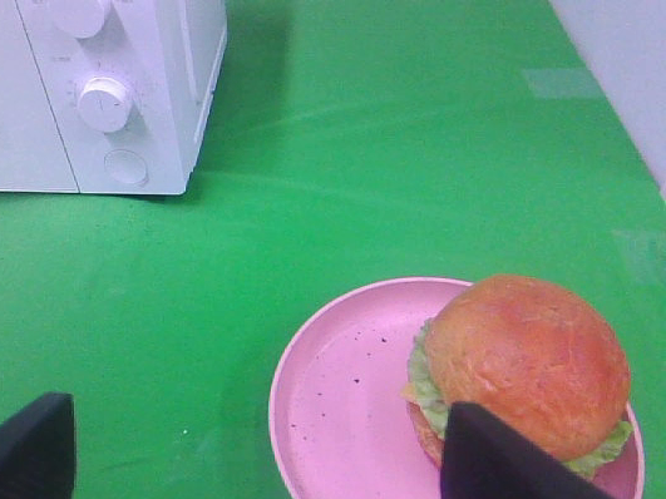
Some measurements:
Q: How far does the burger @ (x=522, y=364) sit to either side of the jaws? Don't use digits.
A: right thirteen centimetres
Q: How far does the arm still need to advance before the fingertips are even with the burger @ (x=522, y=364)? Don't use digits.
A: seventeen centimetres
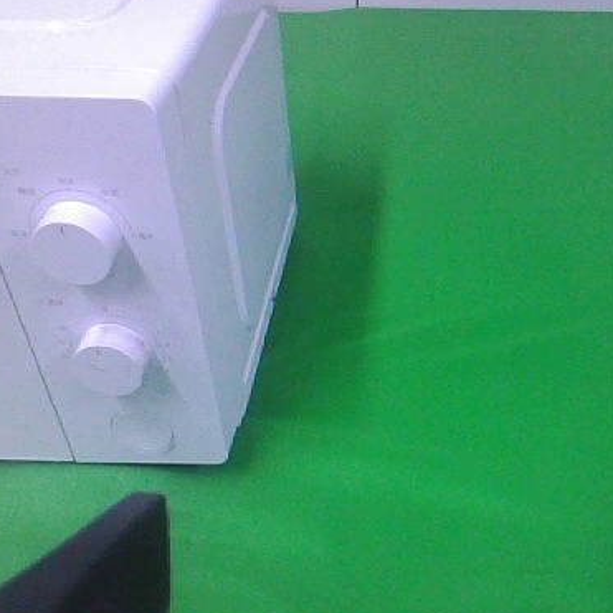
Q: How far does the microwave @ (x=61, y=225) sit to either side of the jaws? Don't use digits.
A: left fifteen centimetres
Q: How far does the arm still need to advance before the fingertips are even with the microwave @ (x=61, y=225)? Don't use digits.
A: twenty-seven centimetres
